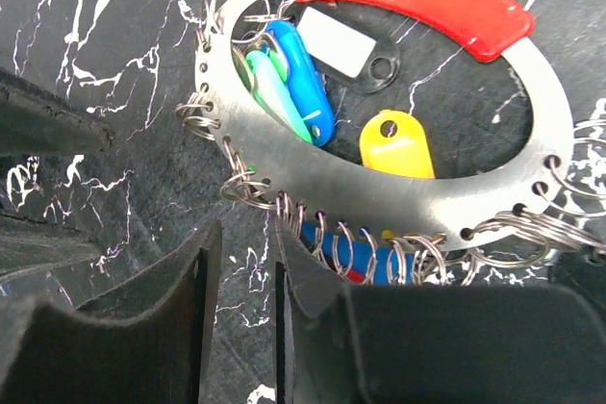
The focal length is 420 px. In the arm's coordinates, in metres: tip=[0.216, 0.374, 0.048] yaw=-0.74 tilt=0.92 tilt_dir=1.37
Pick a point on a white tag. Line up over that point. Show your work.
White tag: pixel (339, 44)
Where the gripper would land: (286, 212)
Error right in the image ≈ 0.025 m
Error up in the image ≈ 0.065 m
Image right, in the arm's axes = (cos(yaw), sin(yaw)) = (cos(-0.74), sin(-0.74)) = (0.738, -0.674)
Image up, in the arm's axes = (-sin(yaw), cos(yaw)) = (0.674, 0.738)
Move = error right · image right + error up · image up = 0.025 · (0.738, -0.674) + 0.065 · (0.674, 0.738) = (0.062, 0.031) m
Target = tip + move = (0.216, 0.374) + (0.062, 0.031) = (0.278, 0.405) m
Length of the move = √(0.062² + 0.031²) = 0.069 m
Lined up already (within 0.02 m)? 0.069 ≥ 0.02, so no
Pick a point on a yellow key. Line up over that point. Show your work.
Yellow key: pixel (394, 154)
Where the gripper would land: (286, 212)
Error right in the image ≈ 0.046 m
Error up in the image ≈ 0.026 m
Image right, in the arm's axes = (cos(yaw), sin(yaw)) = (cos(-0.74), sin(-0.74)) = (0.738, -0.674)
Image up, in the arm's axes = (-sin(yaw), cos(yaw)) = (0.674, 0.738)
Move = error right · image right + error up · image up = 0.046 · (0.738, -0.674) + 0.026 · (0.674, 0.738) = (0.051, -0.012) m
Target = tip + move = (0.216, 0.374) + (0.051, -0.012) = (0.267, 0.362) m
Length of the move = √(0.051² + (-0.012)²) = 0.052 m
Lined up already (within 0.02 m)? 0.052 ≥ 0.02, so no
